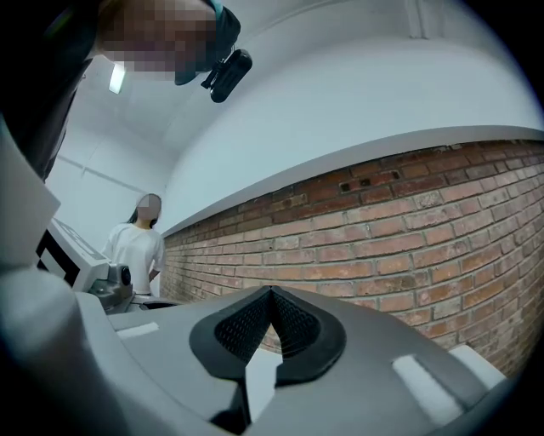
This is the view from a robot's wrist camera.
Input: What distance separates the point at (354, 127) from the camera? In cm, please. Roughly is fine. Use a full sentence.
Output: The image puts the point at (354, 127) at a depth of 32 cm.
Input: Compute the depth of the point at (295, 319) in camera coordinates. In cm, please. Roughly is fine. Use a full sentence.
Output: The point at (295, 319) appears at a camera distance of 7 cm.
Input: distance the point at (247, 306) and the point at (295, 319)
In cm, please. Roughly is fine. Use a full sentence.
Output: As the crow flies, the point at (247, 306) to the point at (295, 319) is 3 cm.
Input: In this picture, how far from the camera is the point at (264, 167)? In cm, please. Roughly is fine. Tell me briefly.
Output: The depth at the point at (264, 167) is 48 cm.
Input: nearer the camera? the point at (247, 306) or the point at (327, 208)
Use a full sentence.
Output: Comparing the point at (247, 306) and the point at (327, 208), the smaller distance from the camera belongs to the point at (247, 306).
Input: What's the camera depth reading for the point at (284, 203)? In cm, please. Roughly is fine. Use a full sentence.
Output: Relative to the camera, the point at (284, 203) sits at a depth of 56 cm.
